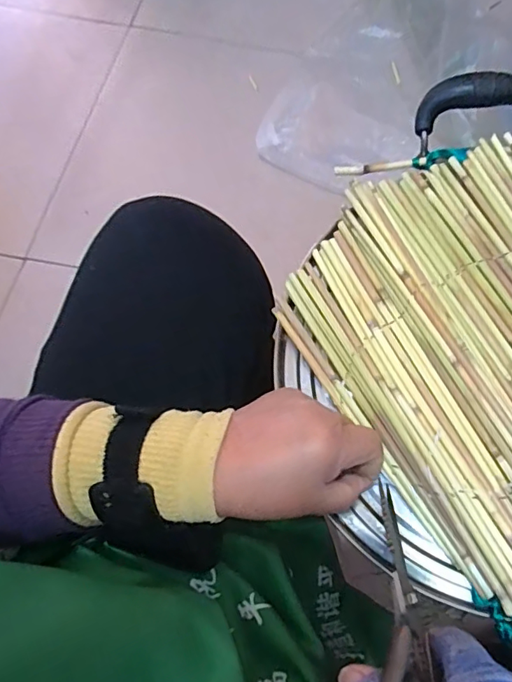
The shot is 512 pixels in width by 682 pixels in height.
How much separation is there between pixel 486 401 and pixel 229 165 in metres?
0.897

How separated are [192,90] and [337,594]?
3.655ft

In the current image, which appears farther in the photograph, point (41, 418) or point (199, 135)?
point (199, 135)

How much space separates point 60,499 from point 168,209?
0.235 meters

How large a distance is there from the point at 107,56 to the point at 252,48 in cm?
32.5

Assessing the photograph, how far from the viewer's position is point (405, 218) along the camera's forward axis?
402mm

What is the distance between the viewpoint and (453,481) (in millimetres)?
289

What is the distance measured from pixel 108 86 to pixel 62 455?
116.7 centimetres

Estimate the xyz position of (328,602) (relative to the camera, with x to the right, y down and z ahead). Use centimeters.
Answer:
(7.5, 26.3, 45.3)

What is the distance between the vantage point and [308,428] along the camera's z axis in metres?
0.280

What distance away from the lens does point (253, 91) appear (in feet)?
3.902

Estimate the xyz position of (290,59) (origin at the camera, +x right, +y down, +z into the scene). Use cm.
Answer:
(10.6, -57.6, 117.0)

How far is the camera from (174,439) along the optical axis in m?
0.293

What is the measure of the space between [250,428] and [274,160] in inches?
34.58

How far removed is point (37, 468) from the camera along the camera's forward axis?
0.975 feet

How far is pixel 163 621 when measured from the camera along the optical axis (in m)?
0.232

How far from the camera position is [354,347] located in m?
0.359

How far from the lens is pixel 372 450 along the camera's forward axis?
29.1 centimetres

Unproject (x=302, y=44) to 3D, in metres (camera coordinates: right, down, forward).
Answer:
(0.131, -0.607, 1.165)
